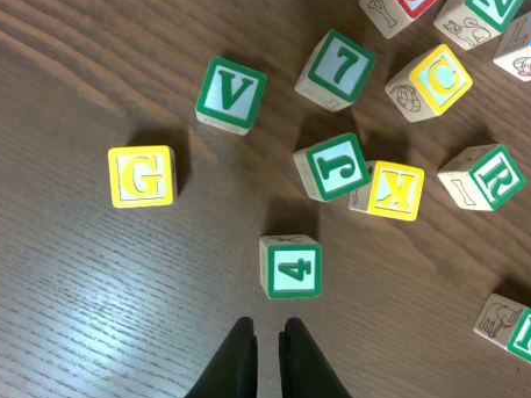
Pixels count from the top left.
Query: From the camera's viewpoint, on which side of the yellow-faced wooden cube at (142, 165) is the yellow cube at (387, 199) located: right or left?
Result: Right.
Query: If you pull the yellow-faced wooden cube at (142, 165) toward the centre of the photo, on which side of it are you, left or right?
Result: Right.
